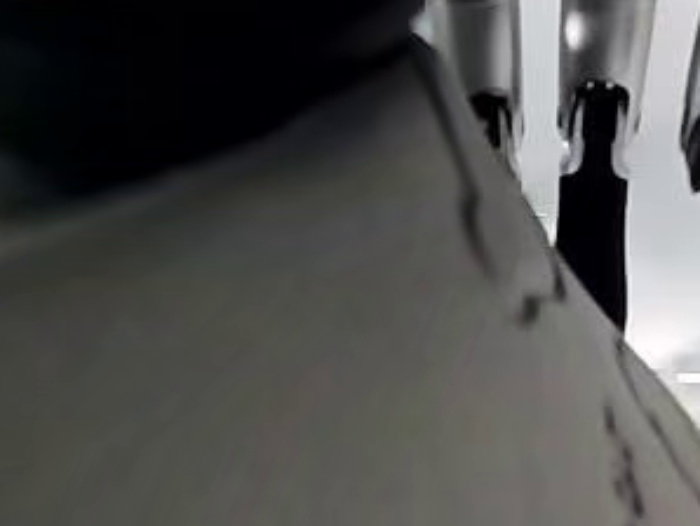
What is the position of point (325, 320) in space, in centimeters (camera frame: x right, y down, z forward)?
(-0.2, 0.5, 5.9)

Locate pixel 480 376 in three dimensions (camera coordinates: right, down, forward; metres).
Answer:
(0.013, 0.011, 0.070)

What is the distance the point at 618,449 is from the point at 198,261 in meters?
0.053

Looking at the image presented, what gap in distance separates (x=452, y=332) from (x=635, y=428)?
3.3 centimetres

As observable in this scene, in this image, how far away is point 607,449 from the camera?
0.079 m

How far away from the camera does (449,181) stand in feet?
0.221

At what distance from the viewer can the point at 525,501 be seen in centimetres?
7.6

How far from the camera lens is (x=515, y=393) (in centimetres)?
7.3

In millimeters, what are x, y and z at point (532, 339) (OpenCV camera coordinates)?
(19, 8, 74)

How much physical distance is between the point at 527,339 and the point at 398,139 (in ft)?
0.081

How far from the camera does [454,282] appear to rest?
0.068 metres

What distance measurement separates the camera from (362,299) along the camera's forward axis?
6.1 cm

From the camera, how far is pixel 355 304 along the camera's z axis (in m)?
0.061

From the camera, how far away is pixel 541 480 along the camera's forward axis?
0.078m

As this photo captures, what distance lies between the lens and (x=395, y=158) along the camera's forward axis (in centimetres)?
6.5

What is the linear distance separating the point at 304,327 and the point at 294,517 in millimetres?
14

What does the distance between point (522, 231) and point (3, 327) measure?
1.82 inches
